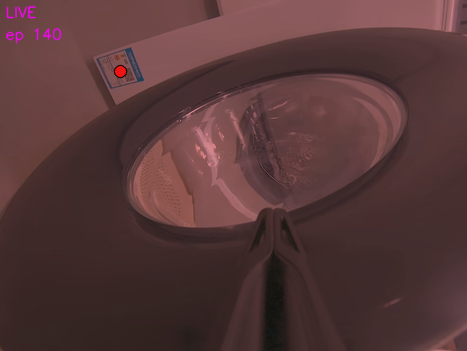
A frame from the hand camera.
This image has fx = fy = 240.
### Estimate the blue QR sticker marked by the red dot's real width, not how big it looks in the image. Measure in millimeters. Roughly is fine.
70 mm

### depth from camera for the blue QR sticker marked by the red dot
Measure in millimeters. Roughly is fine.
509 mm

